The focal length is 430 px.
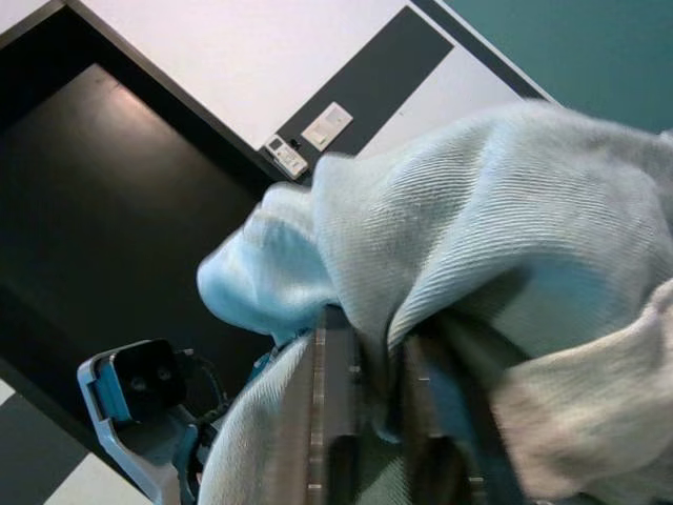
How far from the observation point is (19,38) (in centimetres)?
108.8

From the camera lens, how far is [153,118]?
1.148 m

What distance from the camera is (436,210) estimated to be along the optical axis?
0.090 meters

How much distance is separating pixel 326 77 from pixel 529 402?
4.200ft

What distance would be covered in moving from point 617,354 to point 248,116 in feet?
3.946

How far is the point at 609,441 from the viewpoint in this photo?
0.075m

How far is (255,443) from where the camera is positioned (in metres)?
0.093

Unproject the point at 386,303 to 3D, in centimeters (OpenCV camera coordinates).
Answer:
(1.0, 1.3, 8.8)

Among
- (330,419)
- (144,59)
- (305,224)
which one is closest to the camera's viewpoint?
(330,419)

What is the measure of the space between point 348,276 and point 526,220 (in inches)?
1.44

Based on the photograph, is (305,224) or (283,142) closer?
(305,224)

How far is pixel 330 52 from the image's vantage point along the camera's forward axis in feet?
4.194

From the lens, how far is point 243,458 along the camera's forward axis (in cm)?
9.3

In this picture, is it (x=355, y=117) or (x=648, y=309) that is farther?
(x=355, y=117)

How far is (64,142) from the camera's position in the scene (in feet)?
3.590

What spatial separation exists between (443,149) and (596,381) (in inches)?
2.16

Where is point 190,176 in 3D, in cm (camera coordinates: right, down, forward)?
(-38.5, -17.1, 112.2)

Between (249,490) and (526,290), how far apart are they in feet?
0.244

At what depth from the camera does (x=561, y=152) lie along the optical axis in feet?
0.325

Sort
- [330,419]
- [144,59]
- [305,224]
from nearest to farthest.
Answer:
[330,419], [305,224], [144,59]

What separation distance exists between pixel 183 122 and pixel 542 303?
1.210 meters

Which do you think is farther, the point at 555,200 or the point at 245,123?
the point at 245,123

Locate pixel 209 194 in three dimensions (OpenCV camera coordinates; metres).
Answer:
(-0.333, -0.123, 1.117)
